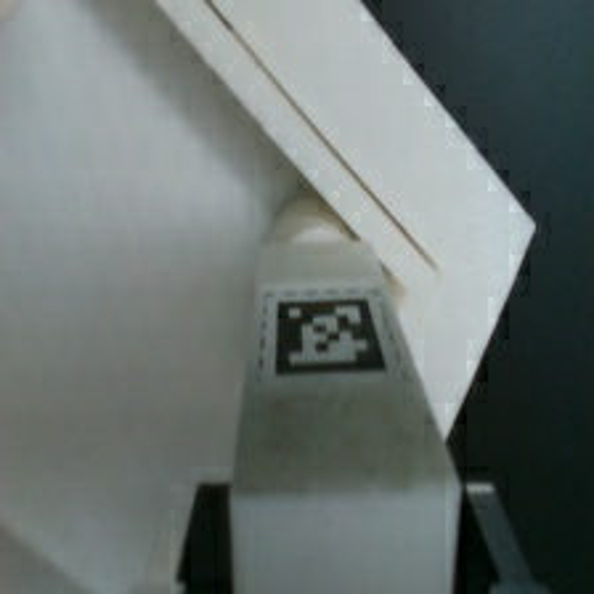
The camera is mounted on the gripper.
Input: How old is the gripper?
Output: The photo can't show how old the gripper is.
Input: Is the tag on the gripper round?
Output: No, the tag on the gripper is square.
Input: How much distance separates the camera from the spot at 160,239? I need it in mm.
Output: It's 141 millimeters away.
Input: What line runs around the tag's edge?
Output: A dashed line runs around the black-and-white tag.
